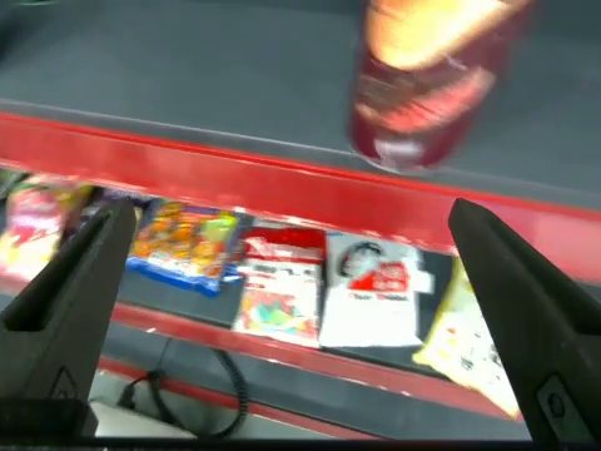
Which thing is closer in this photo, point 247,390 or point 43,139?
point 43,139

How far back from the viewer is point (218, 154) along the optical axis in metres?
0.243

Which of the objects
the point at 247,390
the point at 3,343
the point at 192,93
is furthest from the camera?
the point at 247,390

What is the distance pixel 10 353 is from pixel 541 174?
25.5 cm

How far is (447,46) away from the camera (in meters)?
0.155

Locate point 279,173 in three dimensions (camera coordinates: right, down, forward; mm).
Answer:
(-12, -30, 238)

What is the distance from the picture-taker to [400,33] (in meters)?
0.156

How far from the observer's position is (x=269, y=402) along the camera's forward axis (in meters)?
0.926

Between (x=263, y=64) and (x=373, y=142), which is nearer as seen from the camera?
(x=373, y=142)

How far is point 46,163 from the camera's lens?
26.0 centimetres

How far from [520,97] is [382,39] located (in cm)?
15.2

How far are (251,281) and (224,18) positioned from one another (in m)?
0.393

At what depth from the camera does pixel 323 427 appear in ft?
3.028

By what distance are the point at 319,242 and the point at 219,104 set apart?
1.297 feet

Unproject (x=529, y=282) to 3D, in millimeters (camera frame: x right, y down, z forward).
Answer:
(49, 12, 94)

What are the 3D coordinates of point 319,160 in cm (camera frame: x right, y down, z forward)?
(1.1, -3.7, 24.1)

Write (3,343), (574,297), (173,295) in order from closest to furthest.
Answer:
(3,343)
(574,297)
(173,295)

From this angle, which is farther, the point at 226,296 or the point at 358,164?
the point at 226,296

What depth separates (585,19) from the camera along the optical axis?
0.320 meters

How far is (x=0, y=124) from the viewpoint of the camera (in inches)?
10.19

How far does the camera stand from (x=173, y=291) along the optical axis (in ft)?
2.075

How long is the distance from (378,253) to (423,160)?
16.46 inches

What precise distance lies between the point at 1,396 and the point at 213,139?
203 millimetres
